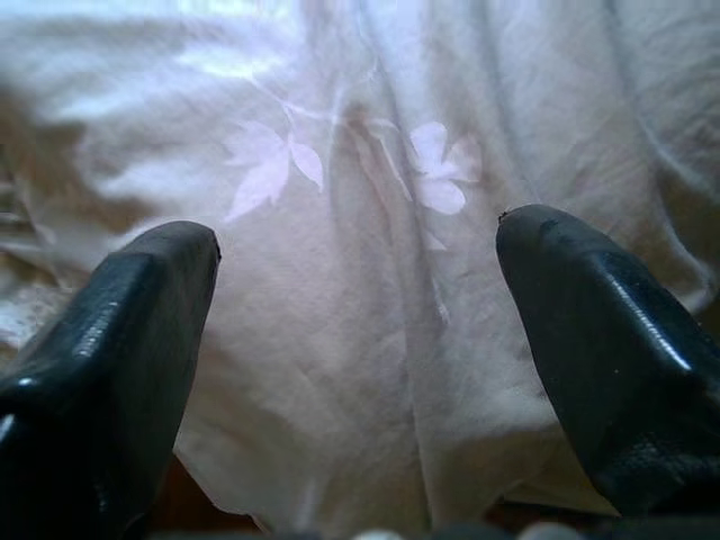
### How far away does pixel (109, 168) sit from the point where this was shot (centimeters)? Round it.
22 cm.

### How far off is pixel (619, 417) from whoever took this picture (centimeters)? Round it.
6 cm.

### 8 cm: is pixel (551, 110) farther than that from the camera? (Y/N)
Y.

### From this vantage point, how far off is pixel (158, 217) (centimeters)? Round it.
20 cm.

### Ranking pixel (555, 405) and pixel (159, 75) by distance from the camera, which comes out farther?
Pixel (159, 75).

